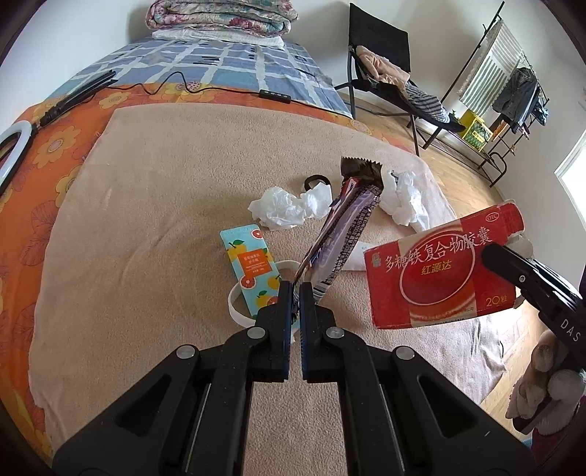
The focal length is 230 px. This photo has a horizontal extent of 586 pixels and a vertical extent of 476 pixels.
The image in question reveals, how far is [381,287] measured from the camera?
0.587 feet

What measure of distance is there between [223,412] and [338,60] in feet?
5.889

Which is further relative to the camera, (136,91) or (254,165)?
(136,91)

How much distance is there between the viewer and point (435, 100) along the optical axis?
2.374ft

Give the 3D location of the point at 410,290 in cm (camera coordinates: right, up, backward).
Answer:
(9.2, -4.7, -15.8)

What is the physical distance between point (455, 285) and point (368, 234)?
0.137 meters

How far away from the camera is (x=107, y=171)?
186mm

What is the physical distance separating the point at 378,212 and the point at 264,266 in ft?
0.607

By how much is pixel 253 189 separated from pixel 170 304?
0.144m

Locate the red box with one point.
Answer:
(438, 270)

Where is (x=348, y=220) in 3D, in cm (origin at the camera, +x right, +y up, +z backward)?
(2.4, 0.5, -9.8)

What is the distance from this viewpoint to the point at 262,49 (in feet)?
2.416

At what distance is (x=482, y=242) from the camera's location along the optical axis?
122 millimetres

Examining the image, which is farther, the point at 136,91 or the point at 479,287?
the point at 136,91

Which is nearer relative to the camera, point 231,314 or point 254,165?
point 231,314

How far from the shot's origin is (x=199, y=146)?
0.247m

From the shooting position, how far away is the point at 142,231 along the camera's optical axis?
0.171 metres

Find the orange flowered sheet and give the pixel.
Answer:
(48, 147)

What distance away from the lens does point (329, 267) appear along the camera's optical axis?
100mm

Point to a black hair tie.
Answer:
(316, 178)

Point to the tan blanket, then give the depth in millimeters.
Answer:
(147, 219), 178 millimeters

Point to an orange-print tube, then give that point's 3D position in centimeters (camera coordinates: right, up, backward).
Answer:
(248, 264), at (-3.6, -2.6, -17.5)
